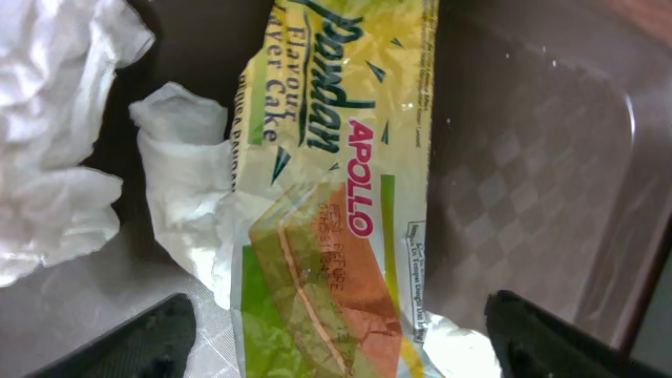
To aim directly at the white tissue at (70, 40), the end effector must shift, in its own camera frame, up.
To reach the white tissue at (70, 40), the hand has to go left.
From where the picture was taken, the white tissue at (70, 40) is about 0.069 m away.
